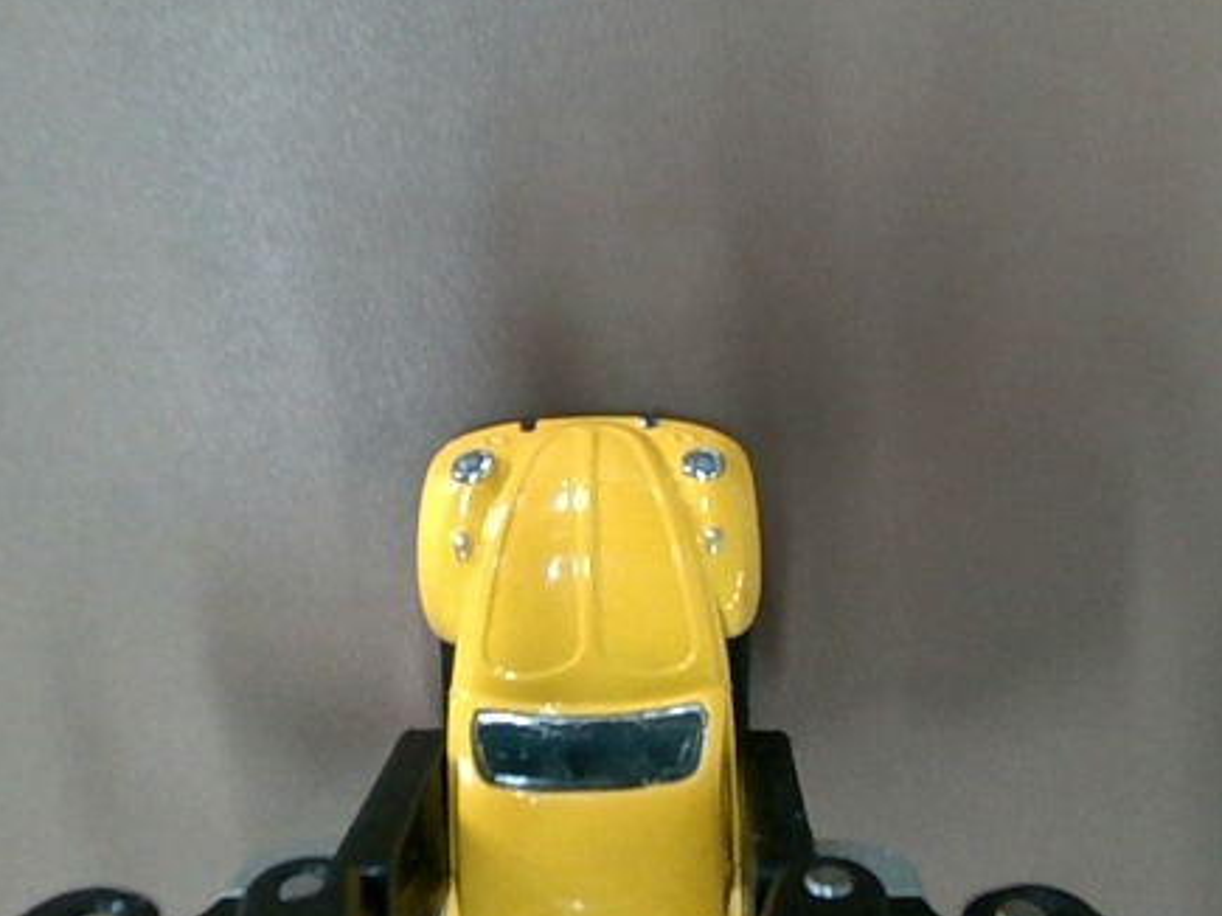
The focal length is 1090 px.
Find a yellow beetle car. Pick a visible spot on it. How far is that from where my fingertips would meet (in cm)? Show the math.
Where the fingertips would meet: at (592, 789), depth ≈ 16.4 cm
Yellow beetle car: at (585, 540), depth ≈ 14.0 cm
Ahead = object depth - fingertip depth = 14.0 - 16.4 = -2.4 cm
Right of the fingertips ≈ 0.1 cm
Down from the fingertips ≈ -4.1 cm
Straight-line distance = sqrt(ahead^2 + right^2 + down^2) = sqrt((-2.4)^2 + 0.1^2 + (-4.1)^2) = 4.8 cm
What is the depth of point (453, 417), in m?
0.159
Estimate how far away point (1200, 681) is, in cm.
17.4
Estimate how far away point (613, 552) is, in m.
0.139
